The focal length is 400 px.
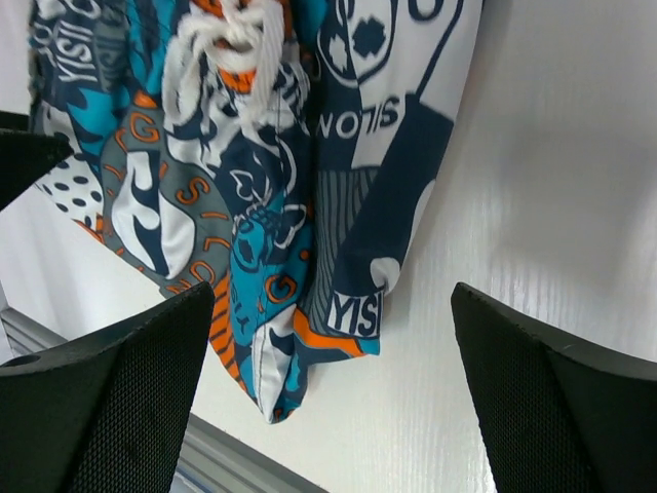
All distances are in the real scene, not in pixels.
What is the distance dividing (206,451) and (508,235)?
0.36 meters

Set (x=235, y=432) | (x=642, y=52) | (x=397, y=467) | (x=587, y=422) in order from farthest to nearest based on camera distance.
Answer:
(x=235, y=432), (x=397, y=467), (x=642, y=52), (x=587, y=422)

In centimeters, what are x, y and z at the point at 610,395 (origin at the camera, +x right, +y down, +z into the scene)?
(4.3, 2.6, 6.3)

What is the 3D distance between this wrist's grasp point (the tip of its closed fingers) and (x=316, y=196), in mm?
60

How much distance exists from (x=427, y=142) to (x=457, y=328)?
0.08 meters

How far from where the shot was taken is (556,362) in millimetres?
78

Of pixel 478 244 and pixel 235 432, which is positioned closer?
pixel 478 244

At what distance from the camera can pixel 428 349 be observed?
0.21 meters

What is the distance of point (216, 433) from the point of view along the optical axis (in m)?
0.36

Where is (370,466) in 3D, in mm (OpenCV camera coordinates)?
(18, 155, 256)

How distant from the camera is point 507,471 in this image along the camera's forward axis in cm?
9.9

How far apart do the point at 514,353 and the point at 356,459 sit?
210 millimetres

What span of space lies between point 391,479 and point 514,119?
0.23 meters

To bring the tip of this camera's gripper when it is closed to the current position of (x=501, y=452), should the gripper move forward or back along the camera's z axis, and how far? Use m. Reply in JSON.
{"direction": "back", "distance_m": 0.047}

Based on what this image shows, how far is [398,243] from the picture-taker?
188 mm

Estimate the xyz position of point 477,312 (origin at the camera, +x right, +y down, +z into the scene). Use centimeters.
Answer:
(4.3, 2.4, 12.3)

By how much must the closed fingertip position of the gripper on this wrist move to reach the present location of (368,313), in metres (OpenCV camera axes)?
(0.014, 0.023, 0.051)

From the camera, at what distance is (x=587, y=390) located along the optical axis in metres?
0.07

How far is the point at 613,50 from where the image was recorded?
0.14 meters

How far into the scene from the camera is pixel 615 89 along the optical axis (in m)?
0.14

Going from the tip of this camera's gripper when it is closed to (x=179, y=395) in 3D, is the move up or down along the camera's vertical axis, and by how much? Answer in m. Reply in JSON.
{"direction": "down", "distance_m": 0.031}

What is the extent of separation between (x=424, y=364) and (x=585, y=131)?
0.13 meters

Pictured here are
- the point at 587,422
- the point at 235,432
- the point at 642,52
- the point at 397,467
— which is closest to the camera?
the point at 587,422

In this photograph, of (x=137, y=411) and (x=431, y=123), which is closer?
(x=137, y=411)

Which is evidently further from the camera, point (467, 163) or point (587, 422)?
point (467, 163)

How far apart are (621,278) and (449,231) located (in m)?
0.07

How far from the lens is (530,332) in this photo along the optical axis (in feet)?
0.31
